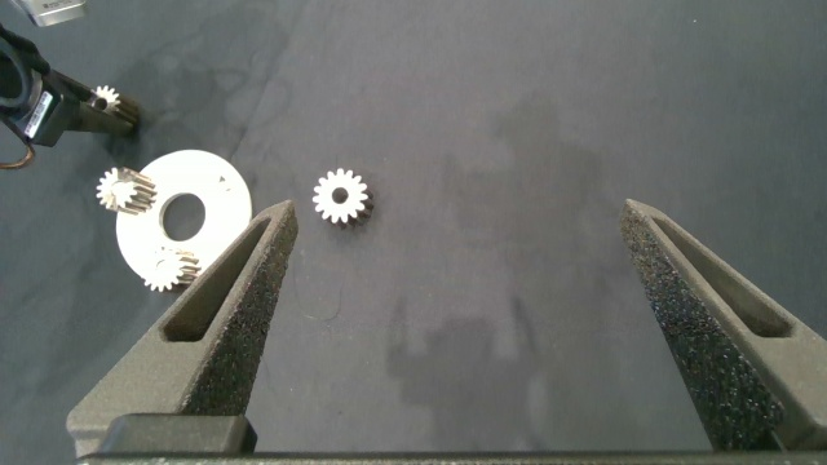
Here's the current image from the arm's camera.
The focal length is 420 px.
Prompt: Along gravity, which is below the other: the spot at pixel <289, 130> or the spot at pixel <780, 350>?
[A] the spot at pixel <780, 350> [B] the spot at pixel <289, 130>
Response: [B] the spot at pixel <289, 130>

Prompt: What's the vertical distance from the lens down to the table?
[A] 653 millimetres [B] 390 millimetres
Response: [B] 390 millimetres

